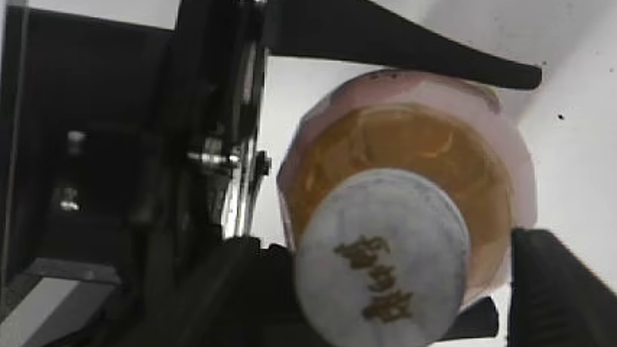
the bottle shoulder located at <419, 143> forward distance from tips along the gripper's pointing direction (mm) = 34
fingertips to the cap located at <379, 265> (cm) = 0.8
